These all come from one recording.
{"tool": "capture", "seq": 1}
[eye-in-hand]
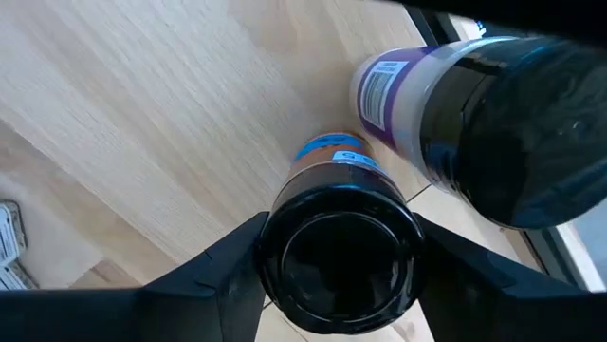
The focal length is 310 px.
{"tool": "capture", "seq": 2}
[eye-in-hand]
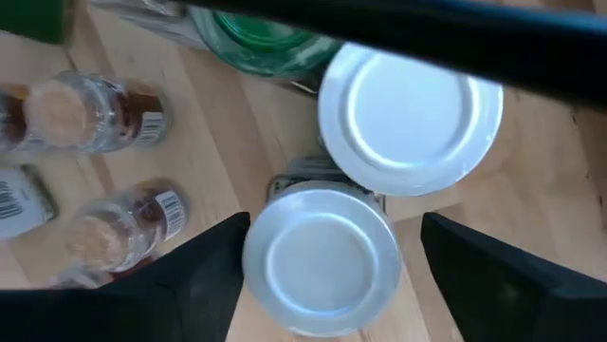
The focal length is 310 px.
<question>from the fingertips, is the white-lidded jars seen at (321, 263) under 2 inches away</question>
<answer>yes</answer>
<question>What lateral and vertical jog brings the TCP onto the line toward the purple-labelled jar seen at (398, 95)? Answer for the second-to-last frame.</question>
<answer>0.8 inches right, 1.7 inches up</answer>
